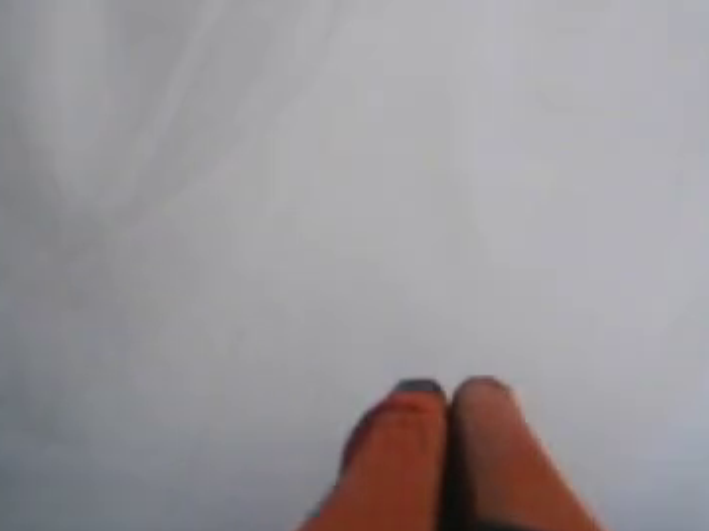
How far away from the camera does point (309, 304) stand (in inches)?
26.03

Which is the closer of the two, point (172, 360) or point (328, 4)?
point (328, 4)

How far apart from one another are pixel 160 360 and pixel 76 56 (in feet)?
0.669

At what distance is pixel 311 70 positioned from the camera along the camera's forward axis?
60.5cm

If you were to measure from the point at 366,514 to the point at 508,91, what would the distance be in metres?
0.566

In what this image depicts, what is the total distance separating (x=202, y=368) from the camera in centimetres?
66.8

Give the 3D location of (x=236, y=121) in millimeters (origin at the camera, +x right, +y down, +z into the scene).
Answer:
(-74, -90, 611)

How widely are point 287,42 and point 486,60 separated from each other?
128mm

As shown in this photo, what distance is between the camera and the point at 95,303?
64.3cm

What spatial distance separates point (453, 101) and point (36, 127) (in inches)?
10.04

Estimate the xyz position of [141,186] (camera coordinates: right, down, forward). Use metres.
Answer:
(-0.132, -0.050, 0.619)

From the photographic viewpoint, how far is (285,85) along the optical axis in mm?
606

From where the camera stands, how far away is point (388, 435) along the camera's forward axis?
0.331 ft

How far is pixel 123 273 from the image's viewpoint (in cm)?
63.8

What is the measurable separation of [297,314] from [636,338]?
250 millimetres

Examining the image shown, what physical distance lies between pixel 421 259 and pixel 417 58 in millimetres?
137

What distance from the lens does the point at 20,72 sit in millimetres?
587

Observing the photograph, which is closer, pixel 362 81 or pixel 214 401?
pixel 362 81

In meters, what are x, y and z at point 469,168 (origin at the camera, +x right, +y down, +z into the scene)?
(0.076, -0.064, 0.641)

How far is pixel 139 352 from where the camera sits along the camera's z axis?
0.659 meters

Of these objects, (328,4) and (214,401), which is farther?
(214,401)
